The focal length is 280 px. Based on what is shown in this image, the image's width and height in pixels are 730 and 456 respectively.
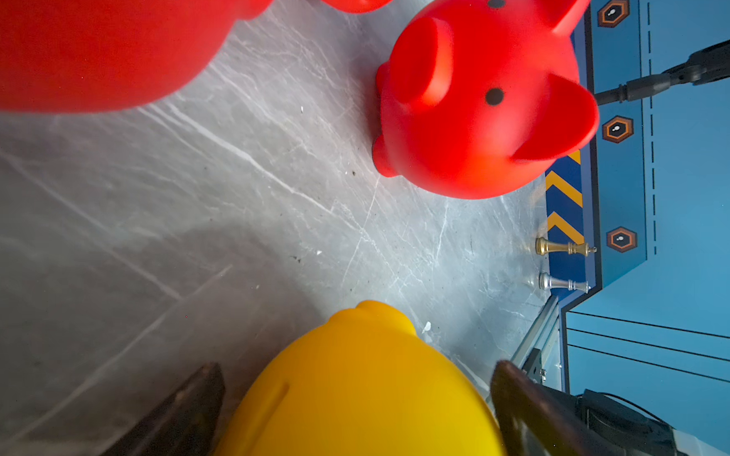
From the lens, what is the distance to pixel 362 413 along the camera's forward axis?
7.5 cm

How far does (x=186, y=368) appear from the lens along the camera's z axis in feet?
0.342

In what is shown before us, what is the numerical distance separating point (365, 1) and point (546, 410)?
0.137 metres

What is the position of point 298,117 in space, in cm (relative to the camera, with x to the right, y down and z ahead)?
(-3.3, -5.2, 13.6)

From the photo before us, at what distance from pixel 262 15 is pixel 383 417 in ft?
0.501

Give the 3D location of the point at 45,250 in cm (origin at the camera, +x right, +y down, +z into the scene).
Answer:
(-9.1, 0.6, 7.7)

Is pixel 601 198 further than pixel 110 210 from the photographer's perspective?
Yes

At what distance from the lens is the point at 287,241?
0.134m

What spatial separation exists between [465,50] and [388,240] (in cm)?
11.1

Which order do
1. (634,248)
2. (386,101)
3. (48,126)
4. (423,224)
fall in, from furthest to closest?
(634,248)
(423,224)
(386,101)
(48,126)

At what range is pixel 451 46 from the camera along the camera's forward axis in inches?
4.56

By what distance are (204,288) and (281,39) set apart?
11.0 centimetres

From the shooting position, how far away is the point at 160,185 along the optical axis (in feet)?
0.317

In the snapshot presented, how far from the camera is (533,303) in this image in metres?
0.475

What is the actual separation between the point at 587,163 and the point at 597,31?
232 millimetres

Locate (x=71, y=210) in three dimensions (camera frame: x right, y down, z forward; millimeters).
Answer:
(-87, -5, 81)

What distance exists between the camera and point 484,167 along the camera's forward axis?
0.432ft

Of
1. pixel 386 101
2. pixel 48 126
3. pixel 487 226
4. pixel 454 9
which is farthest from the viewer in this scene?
pixel 487 226

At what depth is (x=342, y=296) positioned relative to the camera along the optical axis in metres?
0.161

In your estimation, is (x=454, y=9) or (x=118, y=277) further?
(x=454, y=9)

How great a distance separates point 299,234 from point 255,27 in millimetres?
89

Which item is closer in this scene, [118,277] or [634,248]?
[118,277]

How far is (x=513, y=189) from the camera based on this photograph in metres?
0.149
